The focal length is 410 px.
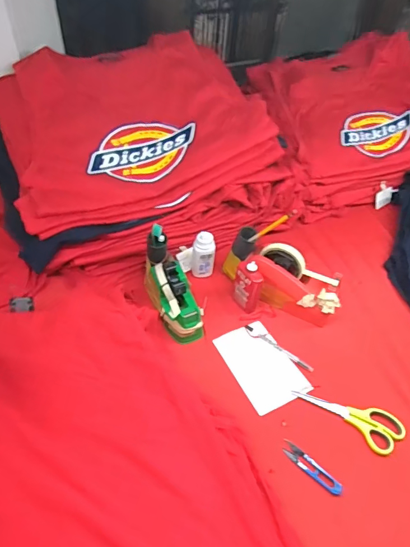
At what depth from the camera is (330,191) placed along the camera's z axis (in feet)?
3.35

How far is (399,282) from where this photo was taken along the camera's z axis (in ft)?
2.94

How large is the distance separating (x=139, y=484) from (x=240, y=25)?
1658 mm

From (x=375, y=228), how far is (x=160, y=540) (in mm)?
813

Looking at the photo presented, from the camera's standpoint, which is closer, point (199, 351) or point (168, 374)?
point (168, 374)

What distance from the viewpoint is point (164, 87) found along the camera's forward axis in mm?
910

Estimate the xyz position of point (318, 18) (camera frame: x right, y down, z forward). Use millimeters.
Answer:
(411, -924, 1619)

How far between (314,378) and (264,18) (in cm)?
143.6

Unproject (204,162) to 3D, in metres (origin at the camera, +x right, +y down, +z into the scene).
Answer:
(-0.003, -0.222, 0.861)

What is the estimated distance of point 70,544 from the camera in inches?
19.08

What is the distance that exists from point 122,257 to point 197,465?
454 mm

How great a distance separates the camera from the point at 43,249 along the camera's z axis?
79.4cm

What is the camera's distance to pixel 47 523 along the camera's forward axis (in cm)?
48.7

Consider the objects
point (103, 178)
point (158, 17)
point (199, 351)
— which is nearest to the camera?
point (199, 351)

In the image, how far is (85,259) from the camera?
0.83 m

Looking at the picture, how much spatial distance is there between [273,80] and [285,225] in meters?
0.42

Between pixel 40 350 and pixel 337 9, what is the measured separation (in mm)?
1641

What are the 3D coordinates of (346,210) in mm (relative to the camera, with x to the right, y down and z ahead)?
(343, -149, 1040)

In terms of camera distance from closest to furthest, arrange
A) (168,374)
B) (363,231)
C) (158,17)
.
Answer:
(168,374)
(363,231)
(158,17)

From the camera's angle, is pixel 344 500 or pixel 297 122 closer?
pixel 344 500

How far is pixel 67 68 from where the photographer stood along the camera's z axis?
34.81 inches

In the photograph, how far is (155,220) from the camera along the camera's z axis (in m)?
0.86

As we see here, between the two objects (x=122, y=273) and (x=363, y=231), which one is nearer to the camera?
(x=122, y=273)
